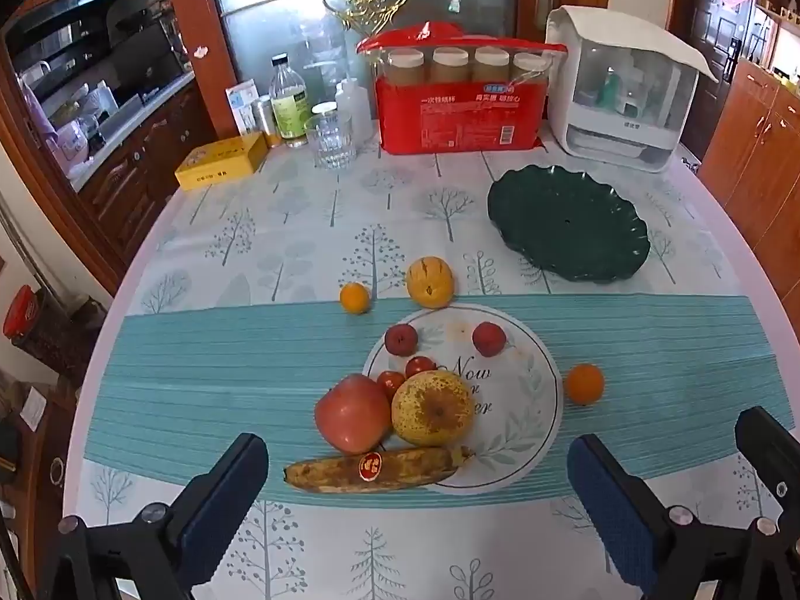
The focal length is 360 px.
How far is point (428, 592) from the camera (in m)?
0.24
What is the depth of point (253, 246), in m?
0.47
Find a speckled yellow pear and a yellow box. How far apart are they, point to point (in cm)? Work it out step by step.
Speckled yellow pear: at (433, 407), depth ≈ 27.9 cm
Yellow box: at (226, 160), depth ≈ 54.3 cm
Difference across the image ≈ 52.7 cm
Depth difference = 54.3 − 27.9 = 26.4 cm
Distance = √(difference across the image² + depth difference²) = √(52.7² + 26.4²) = 58.9 cm
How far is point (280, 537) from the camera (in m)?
0.27
